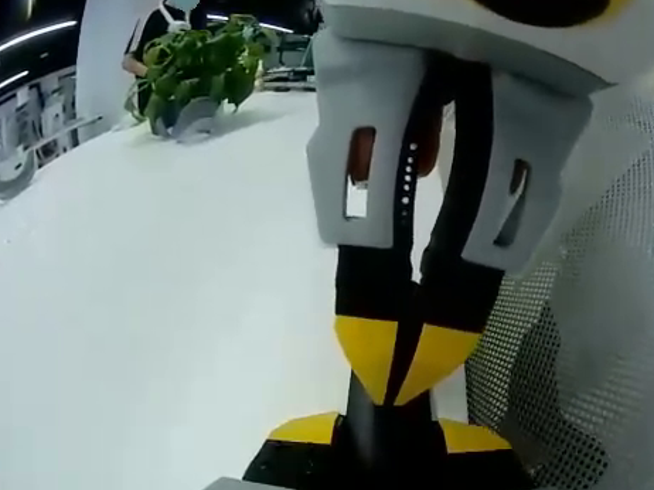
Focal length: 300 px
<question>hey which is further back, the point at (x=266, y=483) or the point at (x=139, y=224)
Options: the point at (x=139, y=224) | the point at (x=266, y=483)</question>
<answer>the point at (x=139, y=224)</answer>
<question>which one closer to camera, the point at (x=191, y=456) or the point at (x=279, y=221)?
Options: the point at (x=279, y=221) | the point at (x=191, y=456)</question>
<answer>the point at (x=191, y=456)</answer>
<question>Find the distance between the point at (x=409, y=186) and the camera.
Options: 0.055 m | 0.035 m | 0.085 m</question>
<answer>0.085 m</answer>
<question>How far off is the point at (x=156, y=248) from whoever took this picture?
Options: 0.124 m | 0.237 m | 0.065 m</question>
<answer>0.237 m</answer>
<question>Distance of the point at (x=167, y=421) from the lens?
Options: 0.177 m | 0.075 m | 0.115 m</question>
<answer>0.115 m</answer>
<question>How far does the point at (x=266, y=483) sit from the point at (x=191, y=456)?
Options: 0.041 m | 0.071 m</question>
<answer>0.071 m</answer>
